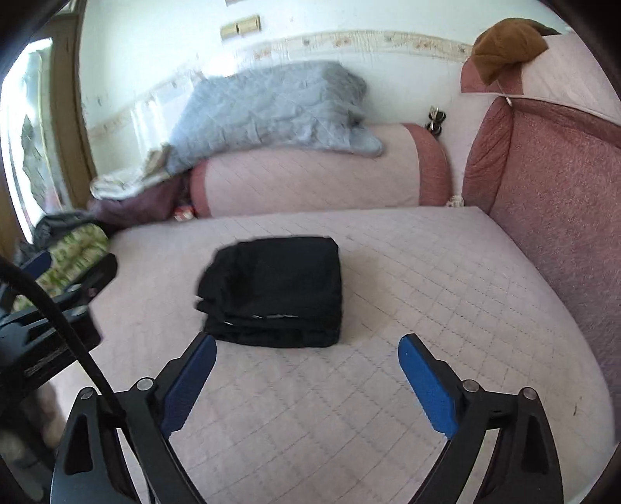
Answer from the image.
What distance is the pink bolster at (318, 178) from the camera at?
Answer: 23.1 in.
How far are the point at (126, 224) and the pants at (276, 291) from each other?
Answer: 28.4 in.
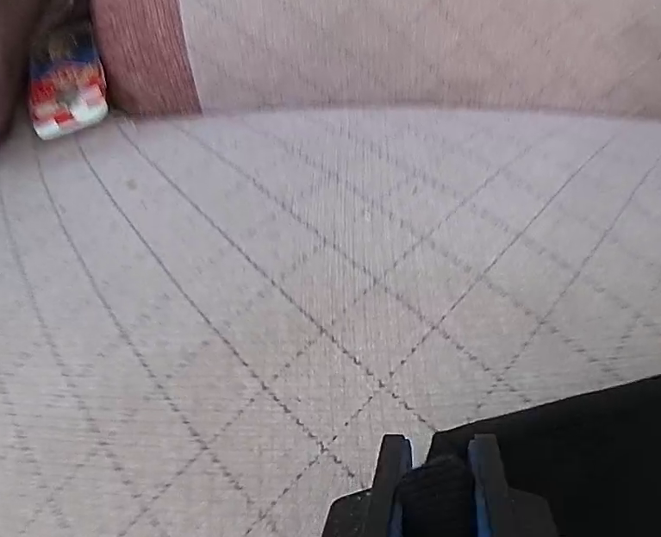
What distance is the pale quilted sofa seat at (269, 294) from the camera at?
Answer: 7.9 in.
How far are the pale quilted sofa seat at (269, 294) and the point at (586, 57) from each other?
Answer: 8.4 in.
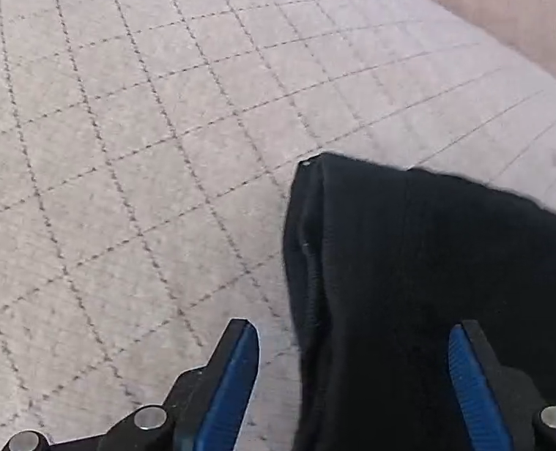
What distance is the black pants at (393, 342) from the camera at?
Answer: 4.8 in.
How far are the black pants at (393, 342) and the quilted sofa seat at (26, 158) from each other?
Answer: 6.2 in.
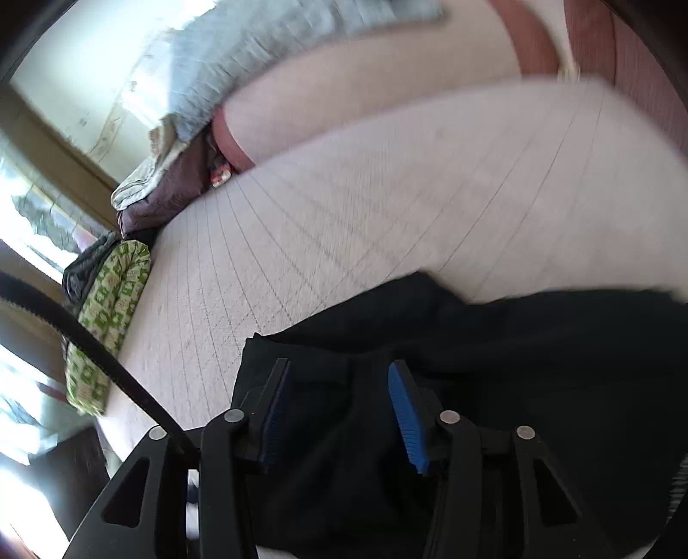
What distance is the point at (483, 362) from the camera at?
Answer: 4.8 in.
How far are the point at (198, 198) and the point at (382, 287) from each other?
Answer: 25.1 in.
